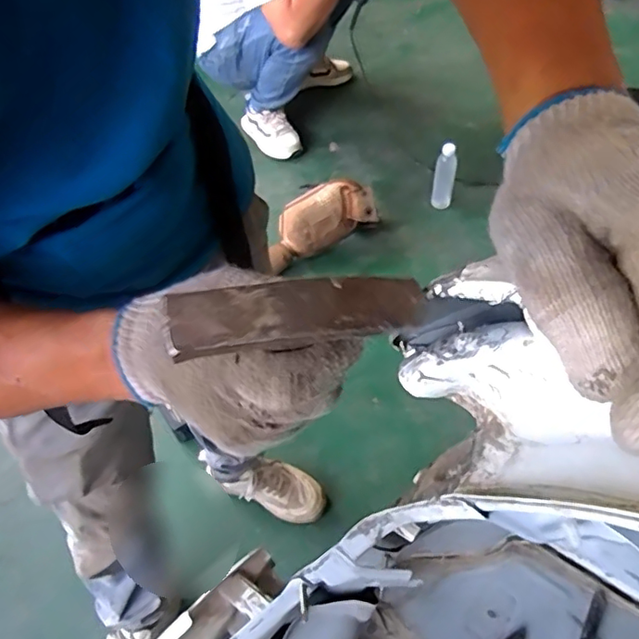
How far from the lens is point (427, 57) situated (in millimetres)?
2214

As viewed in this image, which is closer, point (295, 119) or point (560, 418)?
point (560, 418)

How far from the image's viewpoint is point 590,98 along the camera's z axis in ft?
0.70

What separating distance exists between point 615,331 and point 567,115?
0.325 feet

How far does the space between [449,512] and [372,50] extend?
2343 millimetres

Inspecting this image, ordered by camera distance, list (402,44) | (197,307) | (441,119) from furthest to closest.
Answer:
(402,44), (441,119), (197,307)

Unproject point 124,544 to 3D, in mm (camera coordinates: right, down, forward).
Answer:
(-300, 346, 839)

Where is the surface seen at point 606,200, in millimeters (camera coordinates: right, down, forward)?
(91, -38, 172)

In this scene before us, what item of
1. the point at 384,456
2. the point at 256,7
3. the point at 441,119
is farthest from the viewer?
the point at 441,119

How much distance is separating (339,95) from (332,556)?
200.1 centimetres

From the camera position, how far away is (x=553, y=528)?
280 millimetres

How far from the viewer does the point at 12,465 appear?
127.7cm

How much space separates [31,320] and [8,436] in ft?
0.99

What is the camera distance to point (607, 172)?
174mm

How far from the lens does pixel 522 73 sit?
0.23 meters

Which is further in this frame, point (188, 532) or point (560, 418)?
point (188, 532)

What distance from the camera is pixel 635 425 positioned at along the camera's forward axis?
177mm

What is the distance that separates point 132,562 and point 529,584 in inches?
22.64

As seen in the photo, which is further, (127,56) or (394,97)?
(394,97)

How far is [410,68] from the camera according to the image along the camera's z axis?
2.19 m

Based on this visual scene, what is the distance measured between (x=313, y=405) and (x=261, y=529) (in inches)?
39.33

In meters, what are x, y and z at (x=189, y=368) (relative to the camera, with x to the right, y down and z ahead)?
(-0.059, 0.022, 0.247)

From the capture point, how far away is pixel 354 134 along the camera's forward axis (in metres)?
1.96
